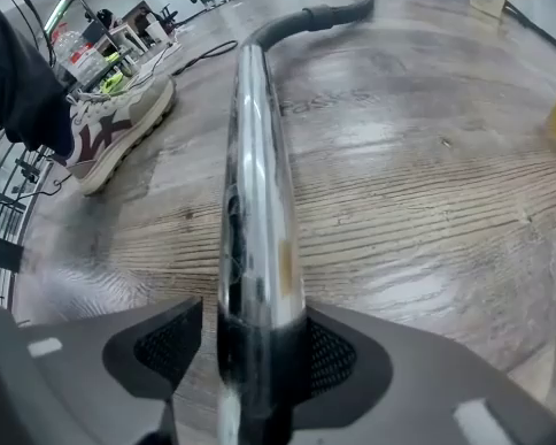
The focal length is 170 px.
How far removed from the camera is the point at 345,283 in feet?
0.36

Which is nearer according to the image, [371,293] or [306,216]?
[371,293]

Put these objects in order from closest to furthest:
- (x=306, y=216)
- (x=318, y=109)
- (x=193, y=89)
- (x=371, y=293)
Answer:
(x=371, y=293)
(x=306, y=216)
(x=318, y=109)
(x=193, y=89)

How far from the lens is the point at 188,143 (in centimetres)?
19.1

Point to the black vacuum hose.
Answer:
(339,9)

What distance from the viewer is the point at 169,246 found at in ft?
0.47

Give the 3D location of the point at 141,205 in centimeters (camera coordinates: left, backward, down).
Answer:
(16.8, -17.4, -2.1)

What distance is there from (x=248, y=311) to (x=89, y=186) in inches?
13.60

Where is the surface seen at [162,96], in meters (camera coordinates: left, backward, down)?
(0.194, -0.219, -0.224)

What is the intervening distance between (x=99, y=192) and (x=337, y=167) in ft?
1.30

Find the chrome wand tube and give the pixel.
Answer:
(253,216)

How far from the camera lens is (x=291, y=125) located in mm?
162

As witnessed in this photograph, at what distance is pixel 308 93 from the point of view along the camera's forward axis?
0.17 m

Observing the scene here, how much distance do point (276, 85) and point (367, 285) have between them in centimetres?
24.0

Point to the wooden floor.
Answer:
(431, 193)

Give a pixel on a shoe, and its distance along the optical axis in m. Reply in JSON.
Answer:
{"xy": [115, 124], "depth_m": 0.185}

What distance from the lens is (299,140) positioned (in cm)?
15.4

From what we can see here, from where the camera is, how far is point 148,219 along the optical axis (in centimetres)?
16.3

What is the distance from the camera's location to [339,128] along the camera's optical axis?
14.9cm

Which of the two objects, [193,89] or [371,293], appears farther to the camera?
[193,89]

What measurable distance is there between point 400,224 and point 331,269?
5.7 cm
